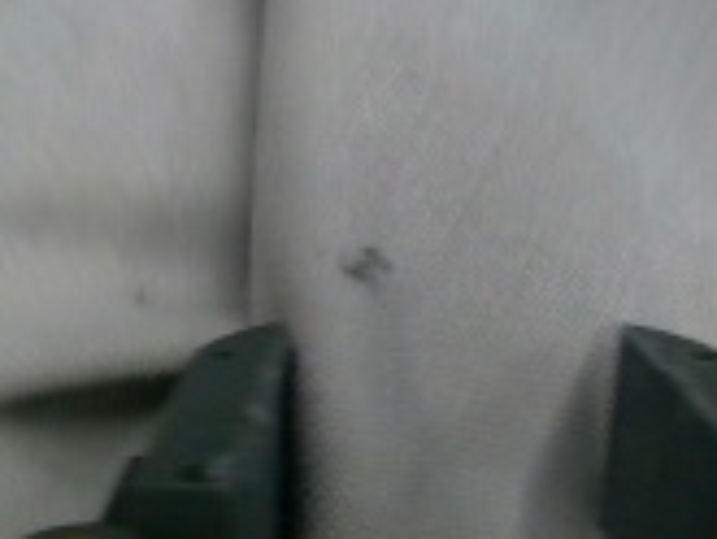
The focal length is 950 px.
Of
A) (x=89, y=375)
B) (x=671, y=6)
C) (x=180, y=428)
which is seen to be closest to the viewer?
(x=180, y=428)

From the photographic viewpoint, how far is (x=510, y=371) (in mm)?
119

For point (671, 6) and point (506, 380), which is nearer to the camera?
point (506, 380)

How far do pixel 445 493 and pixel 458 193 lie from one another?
0.046 metres

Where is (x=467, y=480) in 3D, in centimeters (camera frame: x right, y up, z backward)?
(1.3, -2.5, -10.9)

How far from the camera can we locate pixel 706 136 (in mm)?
162

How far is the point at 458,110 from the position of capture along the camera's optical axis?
143 mm

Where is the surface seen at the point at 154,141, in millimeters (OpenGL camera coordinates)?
(-31, 19, -145)

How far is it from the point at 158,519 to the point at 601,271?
78 millimetres

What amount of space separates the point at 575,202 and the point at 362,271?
0.034 meters

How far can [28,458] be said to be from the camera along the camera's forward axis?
0.360ft

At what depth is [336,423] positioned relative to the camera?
0.360ft

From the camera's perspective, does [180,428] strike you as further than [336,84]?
No

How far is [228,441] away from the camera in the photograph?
79mm

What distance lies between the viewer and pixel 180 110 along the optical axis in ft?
0.490

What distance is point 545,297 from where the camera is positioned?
0.126 meters

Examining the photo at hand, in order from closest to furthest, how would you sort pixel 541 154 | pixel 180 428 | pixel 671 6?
pixel 180 428
pixel 541 154
pixel 671 6

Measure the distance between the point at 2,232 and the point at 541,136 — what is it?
0.078 m

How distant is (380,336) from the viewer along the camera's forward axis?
0.118m

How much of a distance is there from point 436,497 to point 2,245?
6.8 cm

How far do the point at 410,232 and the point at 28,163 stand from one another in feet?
0.183

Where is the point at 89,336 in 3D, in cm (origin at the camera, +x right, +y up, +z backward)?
(-3.4, -0.9, -12.0)

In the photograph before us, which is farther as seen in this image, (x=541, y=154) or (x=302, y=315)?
(x=541, y=154)
